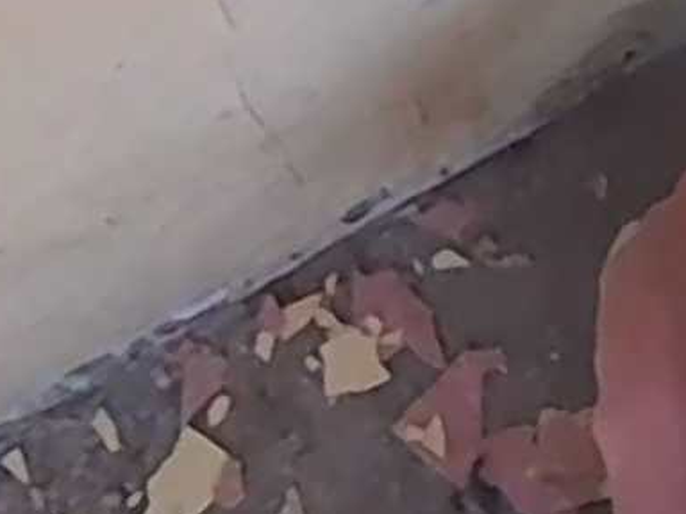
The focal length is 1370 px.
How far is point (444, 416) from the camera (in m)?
0.716
